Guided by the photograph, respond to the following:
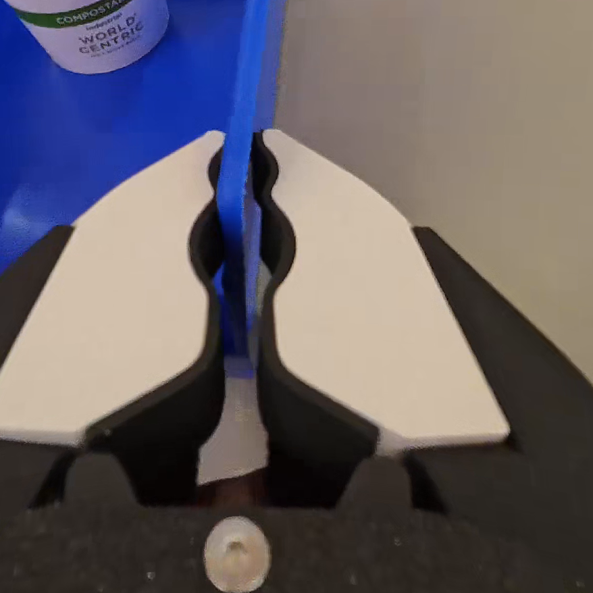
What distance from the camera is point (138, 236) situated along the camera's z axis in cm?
9.0

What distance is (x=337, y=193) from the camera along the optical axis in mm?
102

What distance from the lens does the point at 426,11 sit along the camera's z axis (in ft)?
0.762

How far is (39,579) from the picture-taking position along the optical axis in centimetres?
5.2

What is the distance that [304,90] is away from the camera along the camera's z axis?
224 mm

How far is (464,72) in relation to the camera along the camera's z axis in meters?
0.217

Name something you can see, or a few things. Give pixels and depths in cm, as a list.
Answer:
- grey counter (579, 21): 21.9 cm
